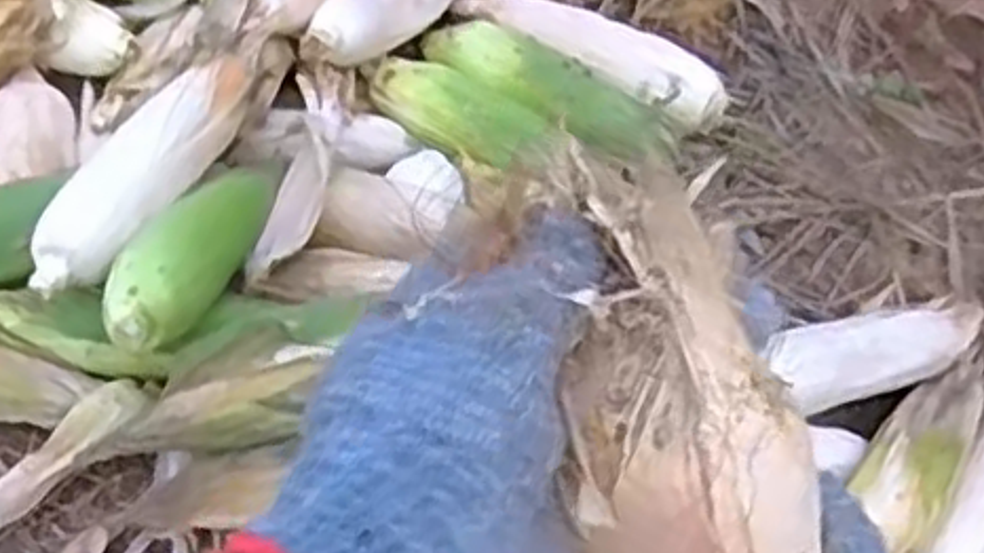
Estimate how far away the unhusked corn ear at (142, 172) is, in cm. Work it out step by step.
Opposite edges: (249, 59), (29, 285)
Real span ≈ 22.6 cm
Span in pixels = √((249 − 29)² + (285 − 59)²) = 315 px
Focal length ≈ 1180 px
Distance from the camera = focal length × real span / span in pixels = 1180 × 22.6 / 315 = 84.7 cm
